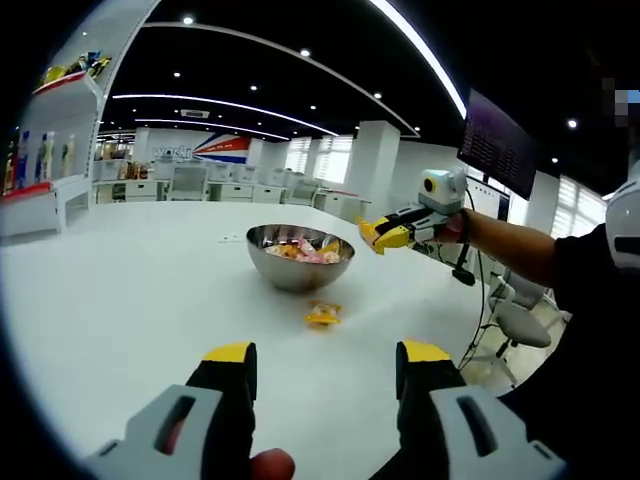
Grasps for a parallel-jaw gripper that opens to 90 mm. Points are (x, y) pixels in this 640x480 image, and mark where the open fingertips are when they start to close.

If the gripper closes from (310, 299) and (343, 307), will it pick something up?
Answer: No

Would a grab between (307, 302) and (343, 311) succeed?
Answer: No

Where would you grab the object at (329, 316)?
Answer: [[305, 311], [341, 319]]

